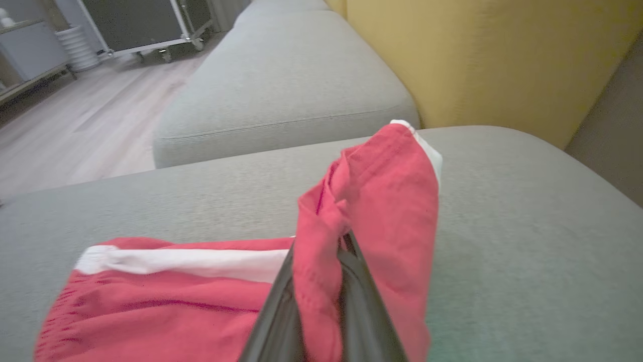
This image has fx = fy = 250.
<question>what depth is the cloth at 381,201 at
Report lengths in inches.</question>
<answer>Looks like 5.3 inches.</answer>
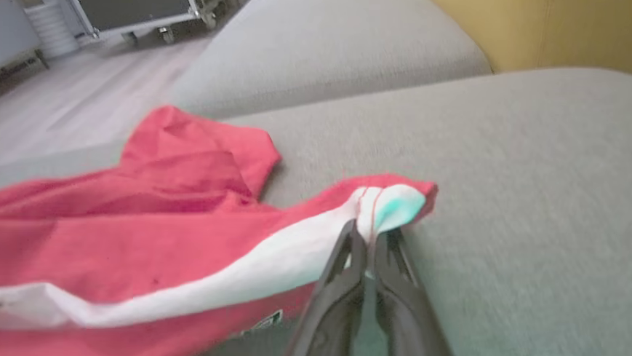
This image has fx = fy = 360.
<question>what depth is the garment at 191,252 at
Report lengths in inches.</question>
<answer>Looks like 6.2 inches.</answer>
